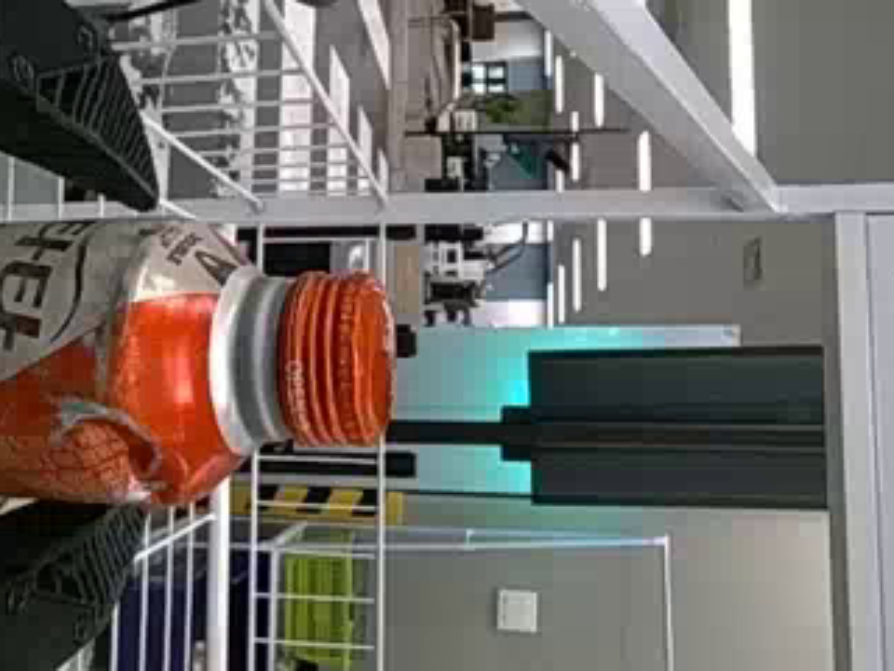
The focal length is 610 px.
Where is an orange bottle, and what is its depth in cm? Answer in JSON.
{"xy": [104, 356], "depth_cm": 11.0}
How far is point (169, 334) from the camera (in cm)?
11.3
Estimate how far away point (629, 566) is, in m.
1.815
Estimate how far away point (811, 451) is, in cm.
115.8
